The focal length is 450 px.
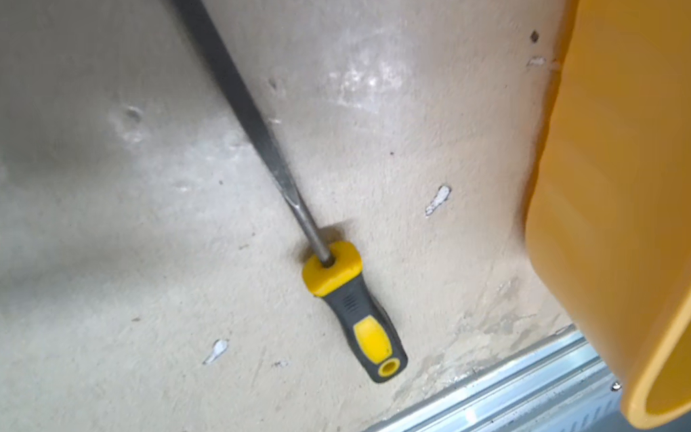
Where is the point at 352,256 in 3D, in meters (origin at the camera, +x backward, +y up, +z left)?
(-0.125, -0.010, -0.003)

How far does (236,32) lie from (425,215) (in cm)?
7.3

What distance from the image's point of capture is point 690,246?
0.290 feet

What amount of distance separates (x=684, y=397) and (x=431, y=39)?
132mm

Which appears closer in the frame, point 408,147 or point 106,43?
point 106,43

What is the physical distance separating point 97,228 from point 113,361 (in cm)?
3.9

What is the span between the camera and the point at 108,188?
0.334 ft

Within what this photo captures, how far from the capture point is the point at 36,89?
0.289 feet

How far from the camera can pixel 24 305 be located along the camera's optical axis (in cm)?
11.0

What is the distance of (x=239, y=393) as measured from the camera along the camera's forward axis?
0.498 ft

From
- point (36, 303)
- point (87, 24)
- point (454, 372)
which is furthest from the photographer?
point (454, 372)

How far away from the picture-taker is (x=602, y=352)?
0.123 m

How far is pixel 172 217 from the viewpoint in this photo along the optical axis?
110 millimetres

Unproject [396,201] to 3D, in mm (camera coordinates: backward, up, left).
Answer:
(-131, 4, -15)

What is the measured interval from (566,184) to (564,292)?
0.107 ft

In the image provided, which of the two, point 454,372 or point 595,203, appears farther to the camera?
point 454,372

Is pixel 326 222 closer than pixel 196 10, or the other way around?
pixel 196 10

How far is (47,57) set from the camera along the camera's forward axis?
8.6 centimetres

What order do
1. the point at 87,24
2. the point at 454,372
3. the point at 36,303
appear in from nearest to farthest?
the point at 87,24
the point at 36,303
the point at 454,372

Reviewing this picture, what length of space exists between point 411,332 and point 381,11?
0.109 meters

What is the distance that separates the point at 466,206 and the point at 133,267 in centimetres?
9.3

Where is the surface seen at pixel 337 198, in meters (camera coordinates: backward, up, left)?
(-0.123, 0.004, 0.001)

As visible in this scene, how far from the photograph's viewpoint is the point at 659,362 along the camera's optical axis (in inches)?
4.06
